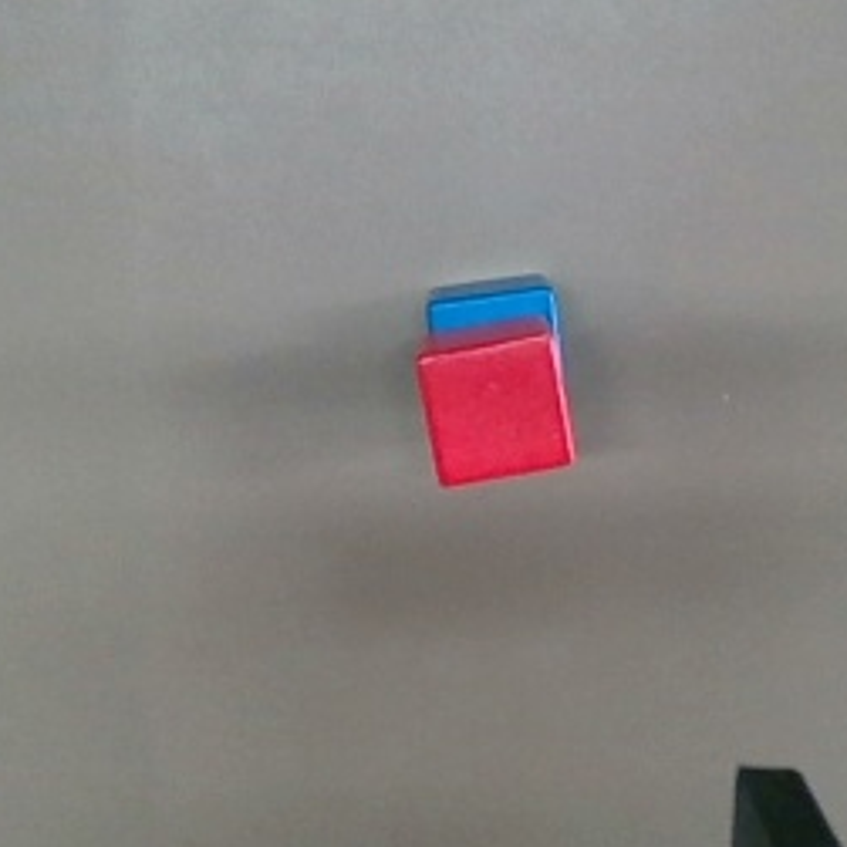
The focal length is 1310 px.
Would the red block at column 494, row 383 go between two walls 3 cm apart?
Nope.
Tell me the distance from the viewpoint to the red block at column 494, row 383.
46.0 cm or so.
